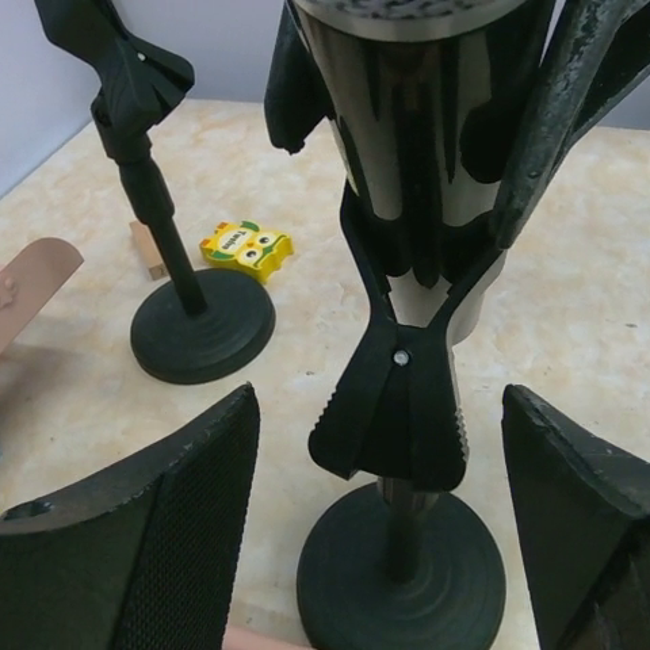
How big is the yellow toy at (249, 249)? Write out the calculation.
True size ≈ 6.6 cm
Edges: (212, 236), (282, 261)
Size in pixels = √((282 − 212)² + (261 − 236)²) = 74 px
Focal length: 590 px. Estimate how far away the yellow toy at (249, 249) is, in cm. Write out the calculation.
Distance = focal length × true size ÷ size in pixels = 590 × 6.6 ÷ 74 = 52.6 cm
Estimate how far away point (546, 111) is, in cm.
8.7
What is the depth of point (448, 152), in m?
0.09
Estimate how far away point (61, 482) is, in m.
0.37
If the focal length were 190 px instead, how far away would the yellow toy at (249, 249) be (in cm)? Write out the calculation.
Distance = focal length × true size ÷ size in pixels = 190 × 6.6 ÷ 74 = 16.9 cm
